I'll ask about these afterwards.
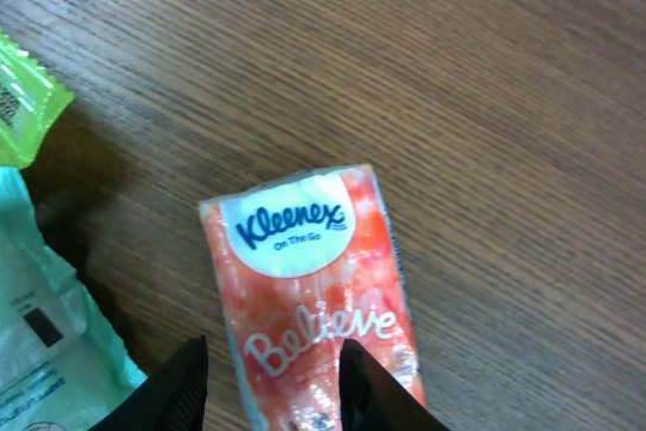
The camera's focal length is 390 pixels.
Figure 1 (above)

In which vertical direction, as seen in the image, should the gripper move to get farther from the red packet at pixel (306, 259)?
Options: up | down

down

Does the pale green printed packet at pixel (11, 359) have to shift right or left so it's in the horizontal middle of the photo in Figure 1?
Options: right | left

right

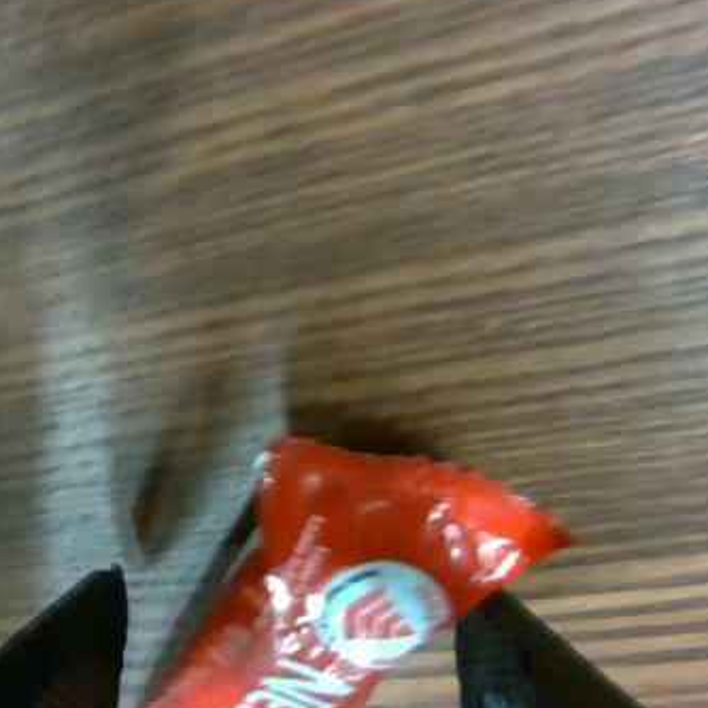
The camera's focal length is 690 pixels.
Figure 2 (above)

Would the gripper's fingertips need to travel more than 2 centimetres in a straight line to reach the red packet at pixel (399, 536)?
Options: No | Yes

Yes

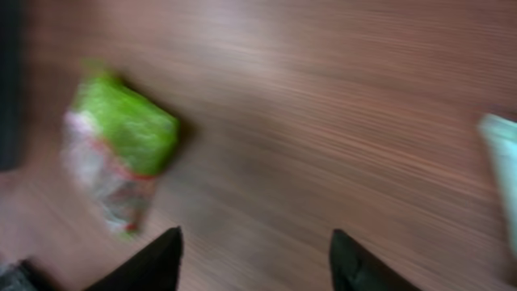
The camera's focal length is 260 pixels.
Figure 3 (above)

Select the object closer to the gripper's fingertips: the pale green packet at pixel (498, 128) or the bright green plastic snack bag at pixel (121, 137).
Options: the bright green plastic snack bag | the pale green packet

the pale green packet

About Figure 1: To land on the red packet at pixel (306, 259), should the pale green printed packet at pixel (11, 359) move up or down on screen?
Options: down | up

up

